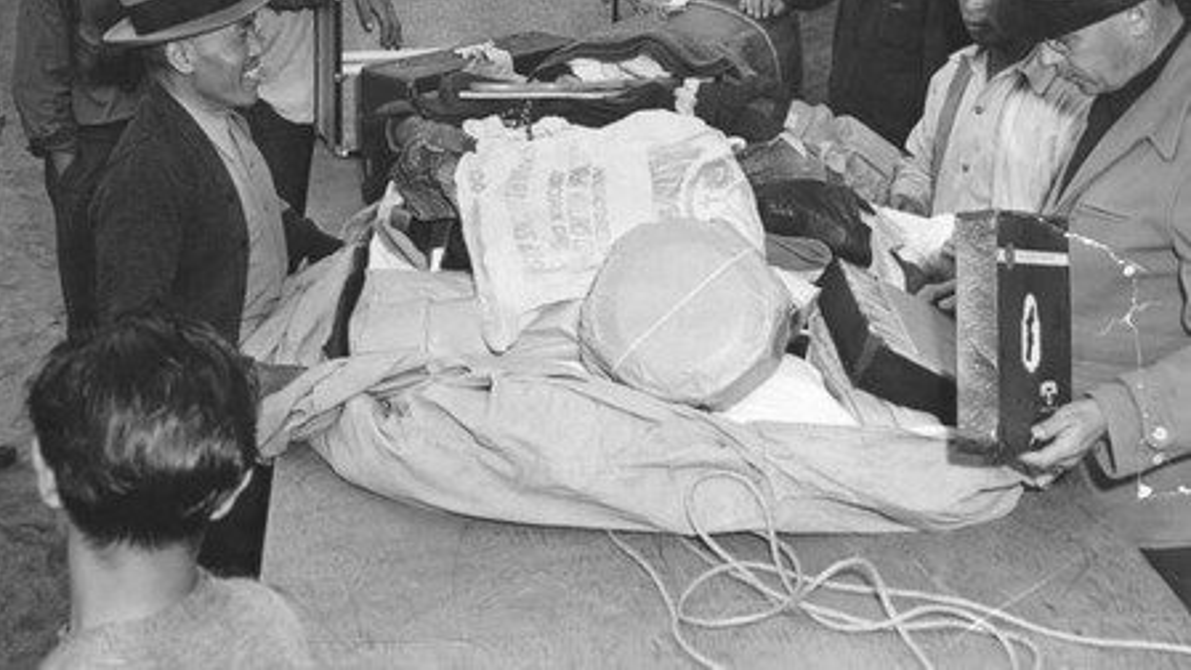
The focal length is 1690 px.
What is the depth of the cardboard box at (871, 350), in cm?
312.1
